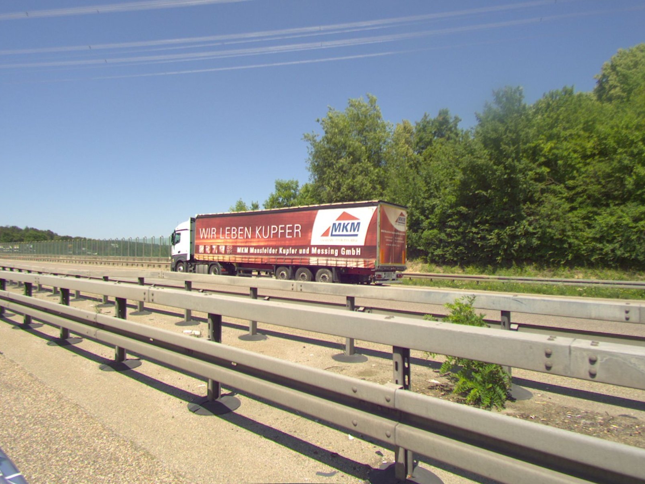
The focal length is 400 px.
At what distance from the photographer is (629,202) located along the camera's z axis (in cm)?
2358

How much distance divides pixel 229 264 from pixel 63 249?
54921 mm

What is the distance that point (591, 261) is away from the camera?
23.2 metres

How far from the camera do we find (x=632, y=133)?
903 inches

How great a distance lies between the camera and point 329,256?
61.5ft

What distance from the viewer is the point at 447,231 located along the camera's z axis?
18.0 metres

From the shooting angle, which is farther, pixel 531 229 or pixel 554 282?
pixel 531 229

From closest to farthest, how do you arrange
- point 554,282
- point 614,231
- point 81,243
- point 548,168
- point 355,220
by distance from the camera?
1. point 355,220
2. point 554,282
3. point 614,231
4. point 548,168
5. point 81,243

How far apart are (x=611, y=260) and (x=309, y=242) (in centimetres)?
1660

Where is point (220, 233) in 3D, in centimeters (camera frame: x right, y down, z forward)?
(-614, -49, 2381)

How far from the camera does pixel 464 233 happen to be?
26841 millimetres

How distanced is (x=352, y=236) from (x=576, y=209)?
16.9m

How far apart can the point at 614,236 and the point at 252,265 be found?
20.0 m

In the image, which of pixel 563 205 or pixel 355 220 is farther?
pixel 563 205

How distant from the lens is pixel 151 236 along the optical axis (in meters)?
46.8

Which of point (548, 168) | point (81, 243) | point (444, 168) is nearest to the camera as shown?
point (548, 168)

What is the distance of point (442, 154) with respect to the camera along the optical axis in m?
32.5

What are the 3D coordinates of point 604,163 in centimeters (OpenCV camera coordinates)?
(1564, -424, 2335)

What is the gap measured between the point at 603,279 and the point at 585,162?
279 inches

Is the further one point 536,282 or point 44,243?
point 44,243

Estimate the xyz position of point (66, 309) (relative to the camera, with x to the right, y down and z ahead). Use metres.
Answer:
(-6.45, 1.67, 9.78)

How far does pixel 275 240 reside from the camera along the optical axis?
68.7 ft

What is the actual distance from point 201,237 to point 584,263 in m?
22.5
